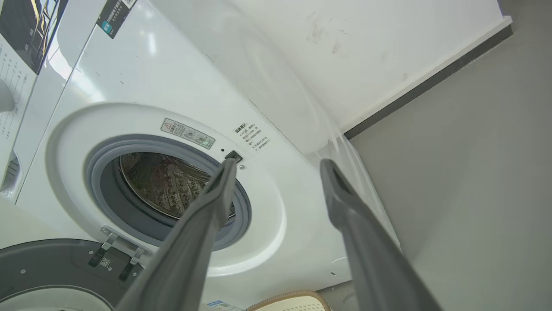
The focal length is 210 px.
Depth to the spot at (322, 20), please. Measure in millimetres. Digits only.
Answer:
751
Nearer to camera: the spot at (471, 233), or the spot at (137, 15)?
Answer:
spot at (137, 15)
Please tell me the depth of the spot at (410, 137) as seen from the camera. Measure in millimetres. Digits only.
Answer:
762
